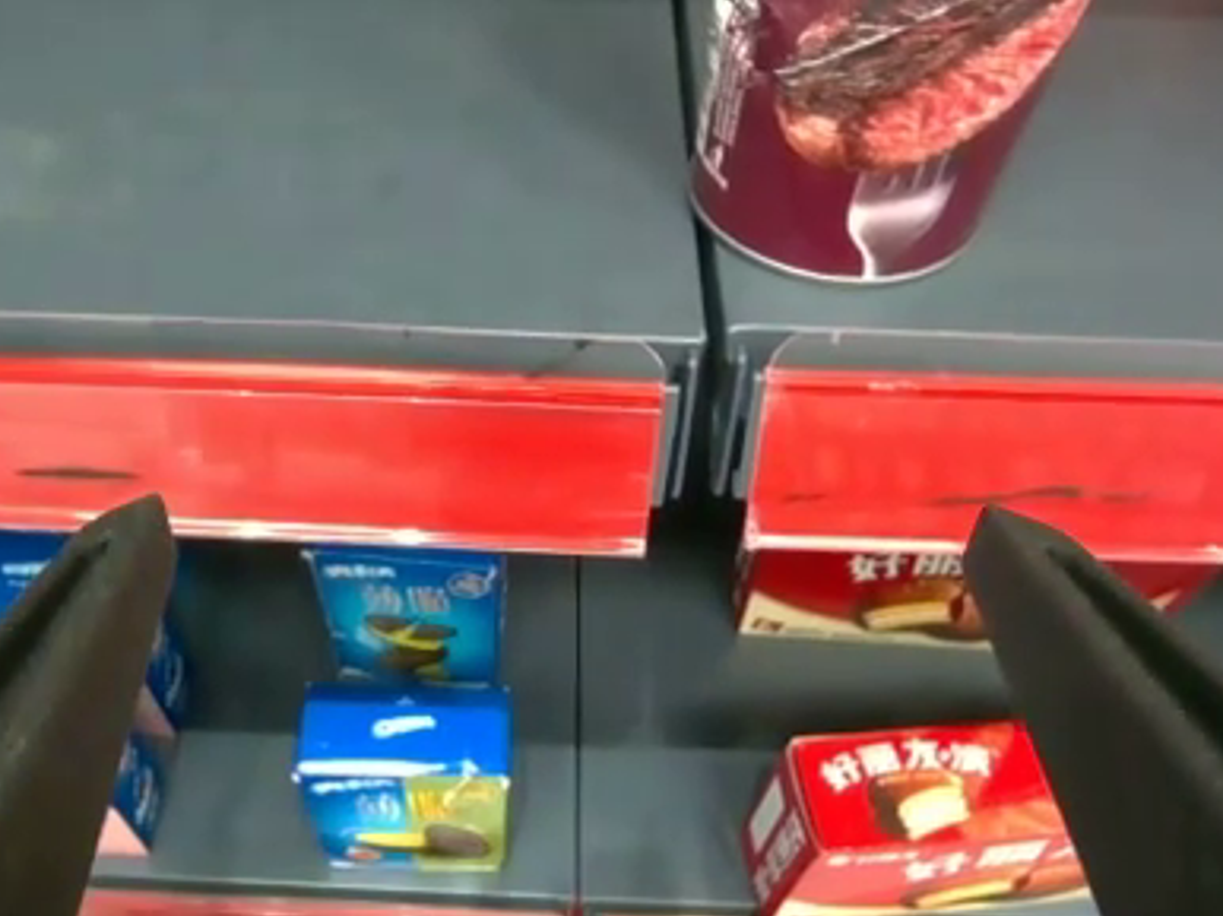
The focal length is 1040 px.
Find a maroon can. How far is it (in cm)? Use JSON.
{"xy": [876, 90], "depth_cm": 18.2}
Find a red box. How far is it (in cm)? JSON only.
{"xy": [904, 822], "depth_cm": 44.6}
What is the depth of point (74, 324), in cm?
21.9
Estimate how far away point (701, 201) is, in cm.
22.5
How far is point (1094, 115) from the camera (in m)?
0.244
